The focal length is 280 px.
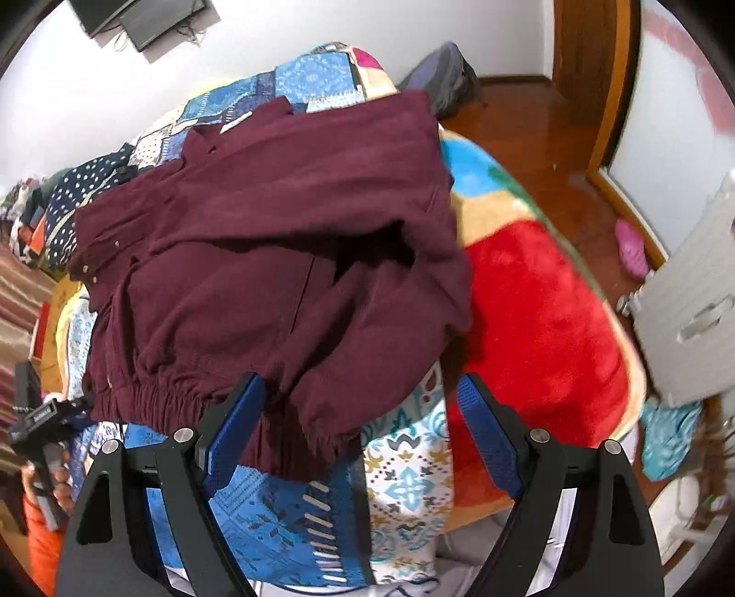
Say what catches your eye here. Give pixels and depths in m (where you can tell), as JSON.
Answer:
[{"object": "wooden floor", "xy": [528, 138], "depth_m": 0.952}, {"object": "grey bag", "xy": [441, 78], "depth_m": 0.968}, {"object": "navy dotted garment", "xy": [78, 198]}, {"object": "white cabinet", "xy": [689, 303]}, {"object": "red blanket", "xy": [528, 322], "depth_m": 0.138}]

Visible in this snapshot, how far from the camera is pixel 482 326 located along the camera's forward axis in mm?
145

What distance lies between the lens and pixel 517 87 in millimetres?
1154

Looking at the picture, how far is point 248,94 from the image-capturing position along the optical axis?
525 millimetres

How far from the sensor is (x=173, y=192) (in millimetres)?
302

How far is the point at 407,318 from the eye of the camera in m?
0.128

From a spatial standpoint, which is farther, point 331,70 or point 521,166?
point 521,166

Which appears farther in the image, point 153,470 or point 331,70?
point 331,70

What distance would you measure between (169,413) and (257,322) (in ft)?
0.250

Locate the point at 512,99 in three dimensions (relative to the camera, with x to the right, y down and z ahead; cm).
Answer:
(87.1, -115.8, 110.7)

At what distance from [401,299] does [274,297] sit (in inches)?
2.53

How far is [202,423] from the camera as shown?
74 mm

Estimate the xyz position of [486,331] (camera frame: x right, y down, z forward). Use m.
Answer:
(0.070, 0.015, 0.143)

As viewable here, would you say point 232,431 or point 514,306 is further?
point 514,306

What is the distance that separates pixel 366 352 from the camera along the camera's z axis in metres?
0.123

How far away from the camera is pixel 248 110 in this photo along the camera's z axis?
1.713 feet

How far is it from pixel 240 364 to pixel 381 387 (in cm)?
7.5
